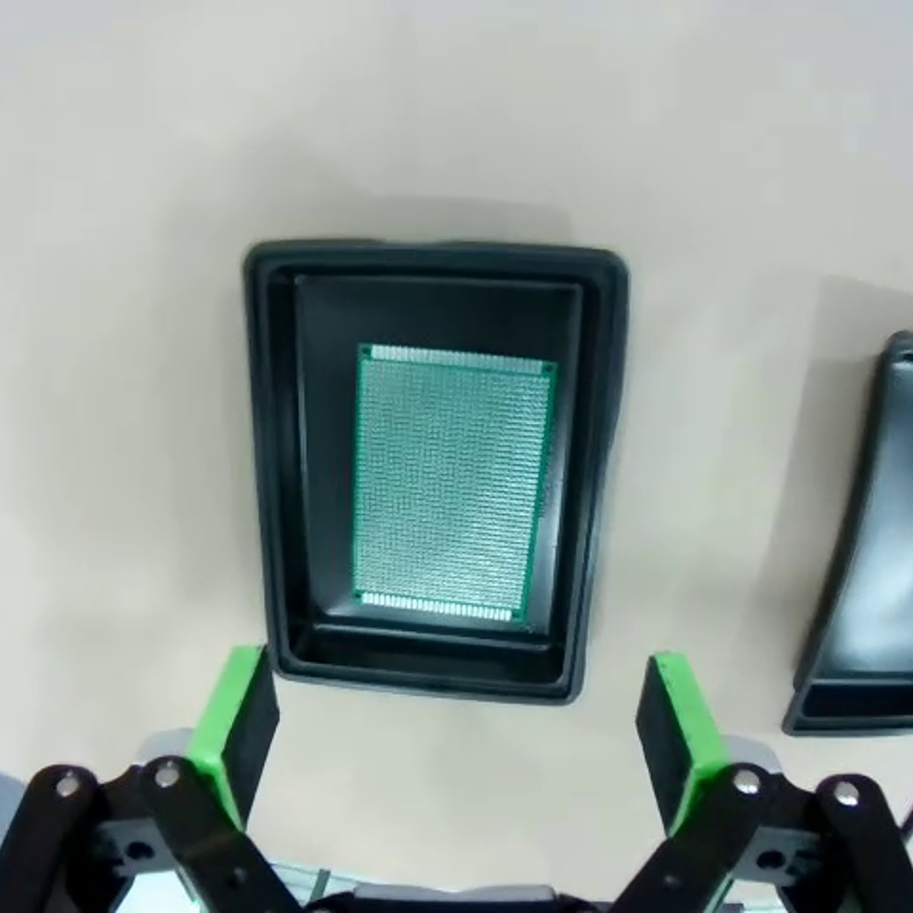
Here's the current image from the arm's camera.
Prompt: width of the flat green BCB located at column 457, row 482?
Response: 8.0 cm

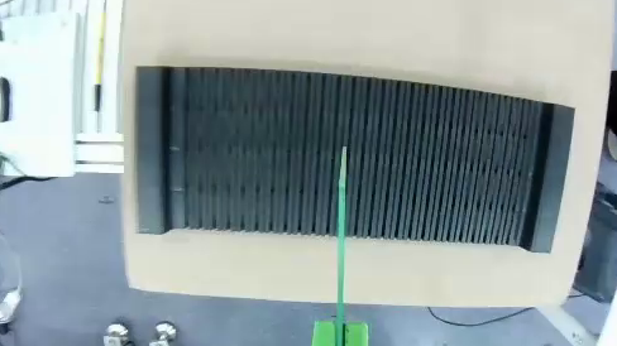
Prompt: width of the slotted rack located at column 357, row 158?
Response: 17.6 cm

